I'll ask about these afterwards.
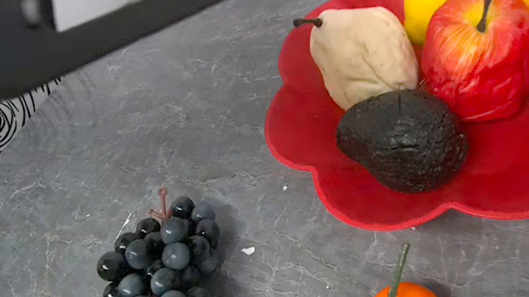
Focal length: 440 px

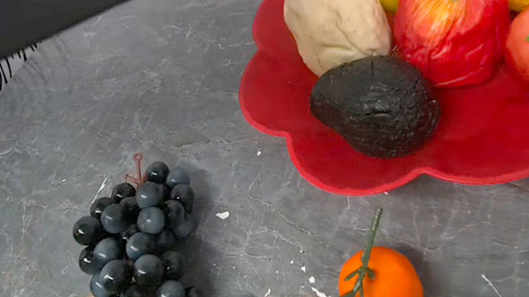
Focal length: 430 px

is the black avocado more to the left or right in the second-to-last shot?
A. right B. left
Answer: A.
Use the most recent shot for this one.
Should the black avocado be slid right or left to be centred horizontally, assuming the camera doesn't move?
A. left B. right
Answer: A.
